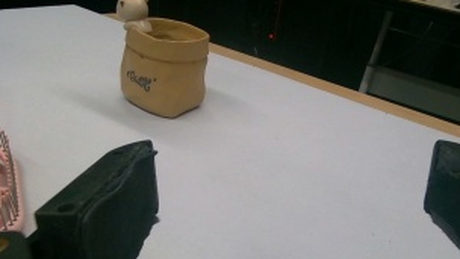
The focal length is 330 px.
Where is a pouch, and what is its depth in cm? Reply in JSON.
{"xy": [164, 67], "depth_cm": 29.3}
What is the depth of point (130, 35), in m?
0.297
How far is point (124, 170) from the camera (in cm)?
7.9
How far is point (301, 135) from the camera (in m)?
0.338
